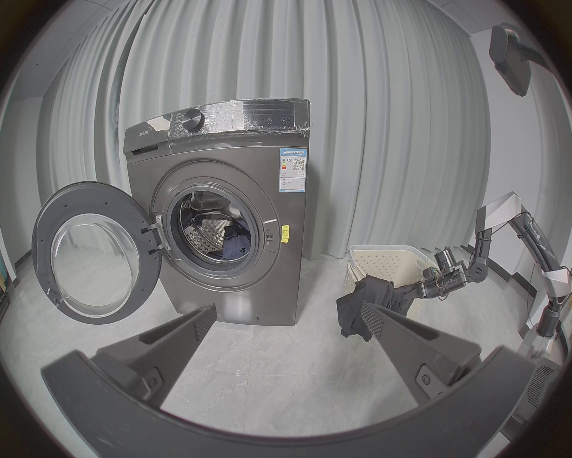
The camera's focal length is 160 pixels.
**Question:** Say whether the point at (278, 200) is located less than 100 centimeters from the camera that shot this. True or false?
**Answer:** true

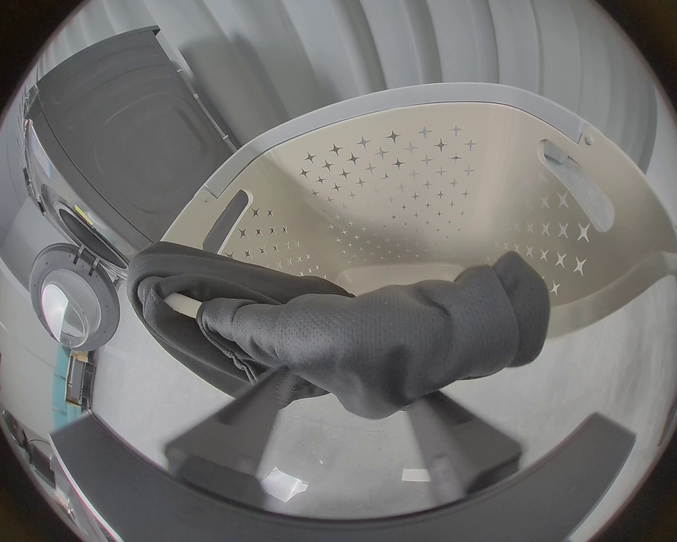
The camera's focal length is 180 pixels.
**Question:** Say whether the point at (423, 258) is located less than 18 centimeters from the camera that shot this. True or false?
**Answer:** false

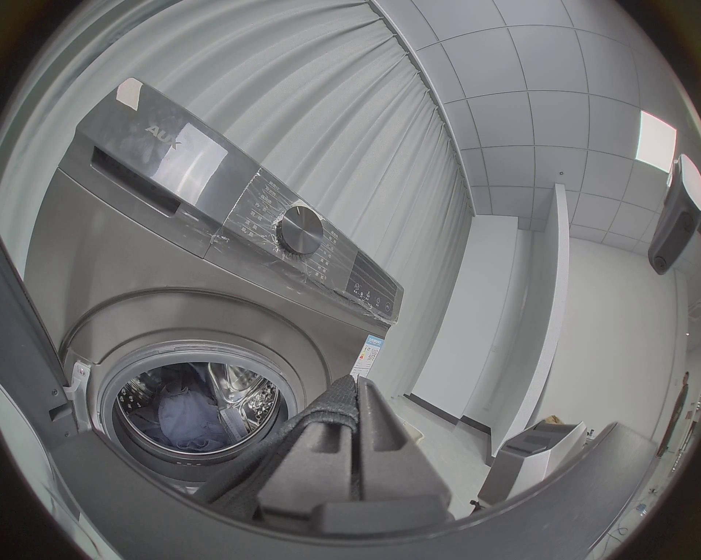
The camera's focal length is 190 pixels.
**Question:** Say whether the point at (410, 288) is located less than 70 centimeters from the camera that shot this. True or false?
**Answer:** false

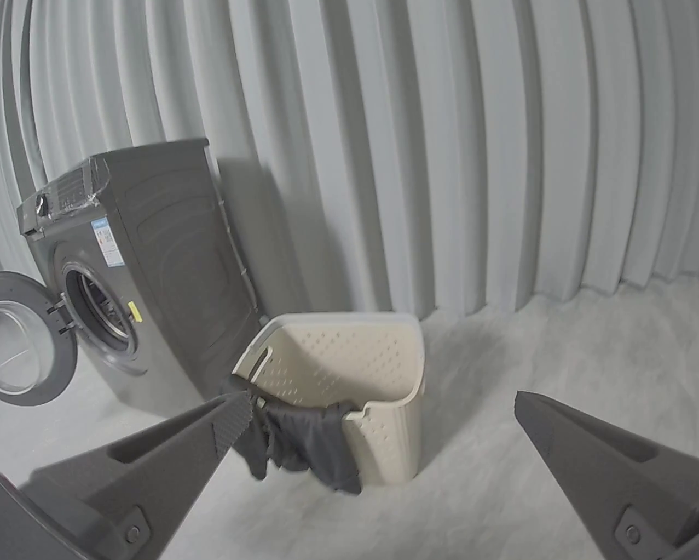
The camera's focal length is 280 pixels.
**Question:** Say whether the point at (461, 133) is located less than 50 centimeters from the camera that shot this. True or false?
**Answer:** false

